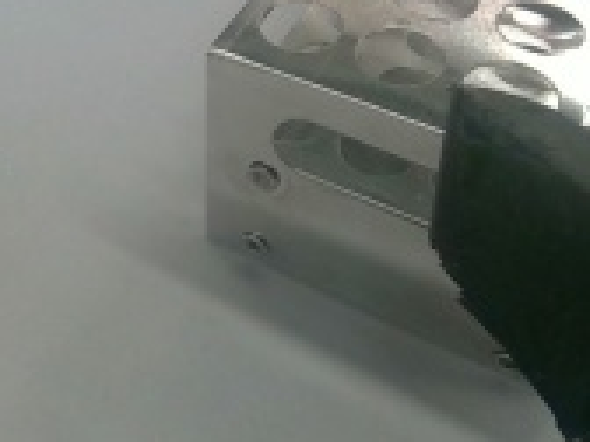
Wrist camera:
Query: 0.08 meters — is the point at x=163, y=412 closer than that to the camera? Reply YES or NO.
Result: NO.
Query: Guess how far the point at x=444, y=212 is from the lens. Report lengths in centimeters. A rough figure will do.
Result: About 11 centimeters.
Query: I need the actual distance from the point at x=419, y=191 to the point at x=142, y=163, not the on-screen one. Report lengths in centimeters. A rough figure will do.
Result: Around 10 centimeters, point to point.
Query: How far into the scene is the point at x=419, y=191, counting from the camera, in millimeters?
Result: It's about 179 millimeters away.
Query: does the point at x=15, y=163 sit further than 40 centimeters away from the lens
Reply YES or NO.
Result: NO.
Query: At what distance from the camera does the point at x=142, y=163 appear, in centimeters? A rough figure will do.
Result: Somewhere near 24 centimeters.
